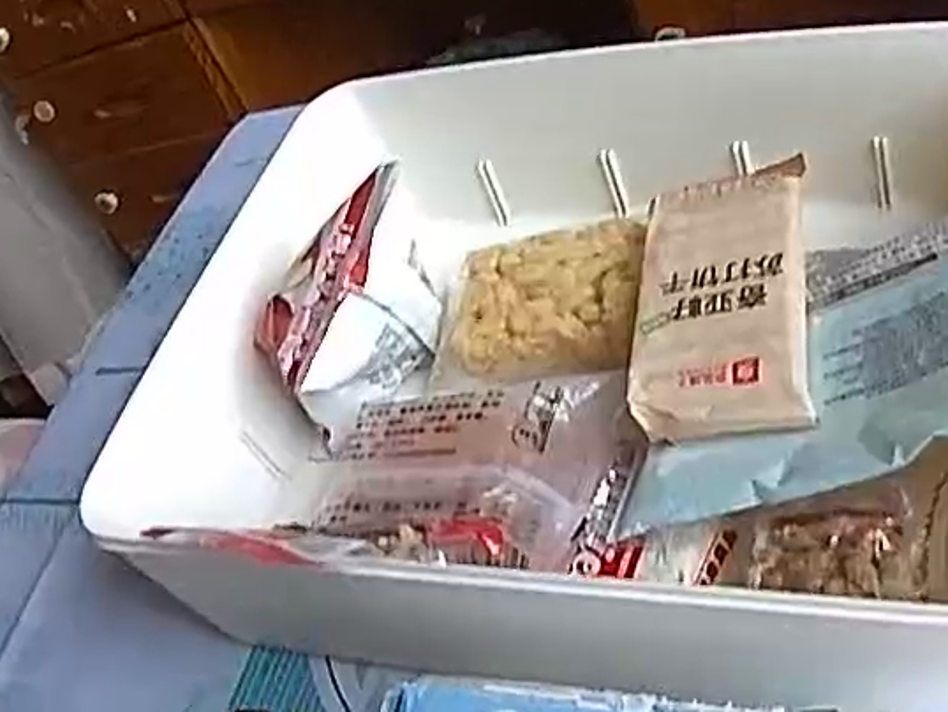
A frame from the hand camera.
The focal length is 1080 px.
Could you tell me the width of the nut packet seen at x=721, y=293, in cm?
The nut packet seen at x=721, y=293: about 5.7 cm.
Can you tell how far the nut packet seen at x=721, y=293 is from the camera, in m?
Maybe 0.359 m.
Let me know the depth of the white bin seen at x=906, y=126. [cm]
The depth is 39.5 cm.
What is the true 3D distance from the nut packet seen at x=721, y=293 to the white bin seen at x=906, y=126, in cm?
Just about 11.8 cm.
